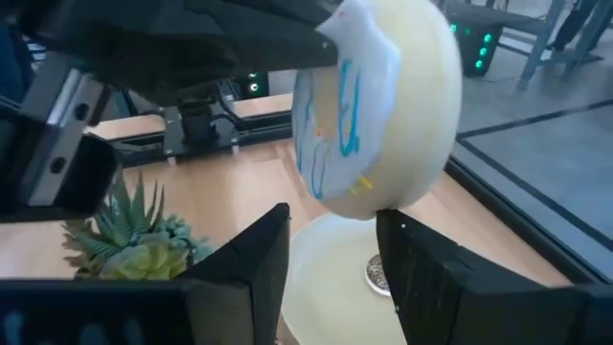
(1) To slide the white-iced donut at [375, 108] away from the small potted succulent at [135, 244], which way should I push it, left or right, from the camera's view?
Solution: Right.
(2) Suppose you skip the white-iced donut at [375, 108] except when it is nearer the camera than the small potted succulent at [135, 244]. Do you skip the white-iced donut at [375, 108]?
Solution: No.
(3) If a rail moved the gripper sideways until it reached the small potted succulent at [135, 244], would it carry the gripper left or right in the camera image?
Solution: Left.
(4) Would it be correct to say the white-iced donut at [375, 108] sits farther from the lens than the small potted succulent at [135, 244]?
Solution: No.
